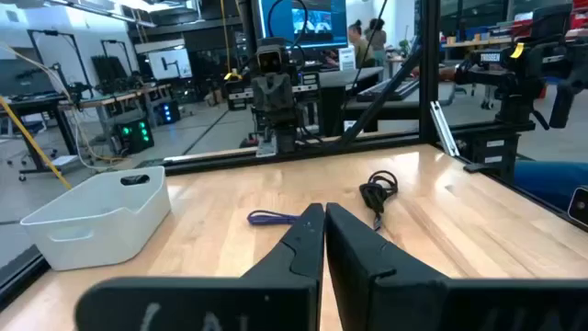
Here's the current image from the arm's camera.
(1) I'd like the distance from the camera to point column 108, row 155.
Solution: 423.8 cm
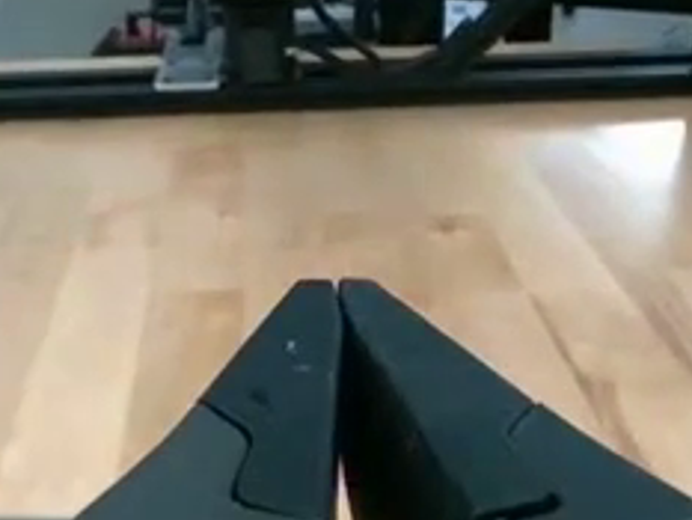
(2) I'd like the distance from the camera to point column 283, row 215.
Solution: 57.7 cm
